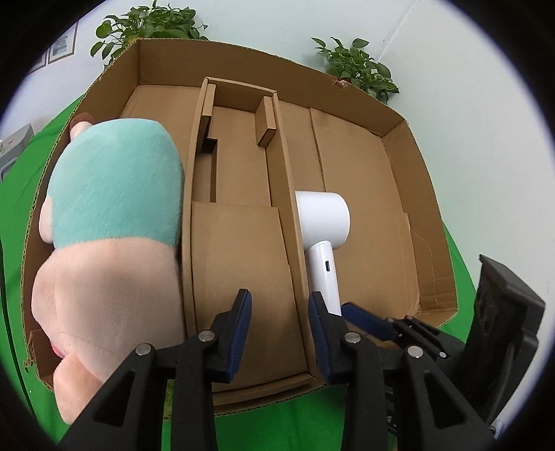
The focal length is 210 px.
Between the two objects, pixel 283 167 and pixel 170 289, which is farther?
pixel 283 167

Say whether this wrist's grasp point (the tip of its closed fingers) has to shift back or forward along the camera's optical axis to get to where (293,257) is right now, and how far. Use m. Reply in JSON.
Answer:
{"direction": "forward", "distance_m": 0.023}

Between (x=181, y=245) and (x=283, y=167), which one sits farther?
(x=283, y=167)

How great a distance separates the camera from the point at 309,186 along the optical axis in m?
0.25

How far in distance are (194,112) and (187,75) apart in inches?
2.75

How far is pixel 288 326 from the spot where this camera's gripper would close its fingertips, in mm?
27

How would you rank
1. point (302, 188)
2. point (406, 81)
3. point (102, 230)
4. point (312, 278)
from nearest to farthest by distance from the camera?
point (102, 230) < point (312, 278) < point (302, 188) < point (406, 81)

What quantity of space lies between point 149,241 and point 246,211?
81mm

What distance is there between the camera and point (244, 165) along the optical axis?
0.609 ft

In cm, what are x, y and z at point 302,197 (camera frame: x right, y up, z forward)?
(2.0, 3.6, 17.7)

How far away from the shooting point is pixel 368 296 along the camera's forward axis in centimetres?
24.3

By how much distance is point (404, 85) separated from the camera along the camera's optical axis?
665mm

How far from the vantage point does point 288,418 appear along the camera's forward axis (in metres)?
0.15

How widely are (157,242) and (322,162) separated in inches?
9.36

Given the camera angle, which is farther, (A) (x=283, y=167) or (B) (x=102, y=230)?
(A) (x=283, y=167)

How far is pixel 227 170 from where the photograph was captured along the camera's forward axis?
0.18 metres

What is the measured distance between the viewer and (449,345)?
12.7 centimetres

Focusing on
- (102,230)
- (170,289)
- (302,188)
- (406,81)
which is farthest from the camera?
(406,81)

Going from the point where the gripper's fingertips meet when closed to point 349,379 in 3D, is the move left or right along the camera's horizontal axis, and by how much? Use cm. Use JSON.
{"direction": "right", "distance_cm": 2.6}

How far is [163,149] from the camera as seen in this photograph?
4.27 inches

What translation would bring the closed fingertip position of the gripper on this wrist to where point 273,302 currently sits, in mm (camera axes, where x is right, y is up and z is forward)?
(-4, -8, 10)

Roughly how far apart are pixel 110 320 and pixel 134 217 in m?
0.05

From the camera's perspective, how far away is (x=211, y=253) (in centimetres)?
13.6

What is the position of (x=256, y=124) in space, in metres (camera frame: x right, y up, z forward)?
(-0.025, 0.123, 0.202)

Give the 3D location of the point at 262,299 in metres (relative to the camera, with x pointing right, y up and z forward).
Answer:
(-0.012, -0.040, 0.138)

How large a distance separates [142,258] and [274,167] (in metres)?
0.14

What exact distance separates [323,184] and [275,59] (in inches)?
7.40
